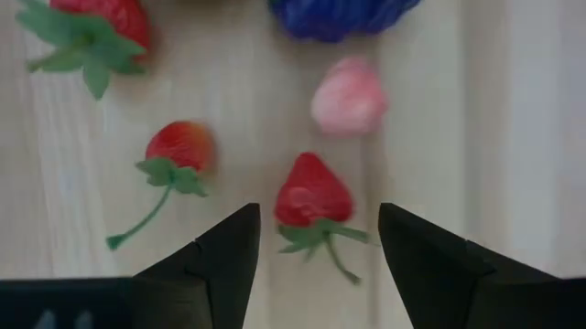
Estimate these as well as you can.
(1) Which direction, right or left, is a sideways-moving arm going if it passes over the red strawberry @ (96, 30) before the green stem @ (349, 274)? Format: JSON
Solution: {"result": "right"}
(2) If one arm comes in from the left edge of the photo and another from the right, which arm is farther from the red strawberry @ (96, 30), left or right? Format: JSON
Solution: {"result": "right"}
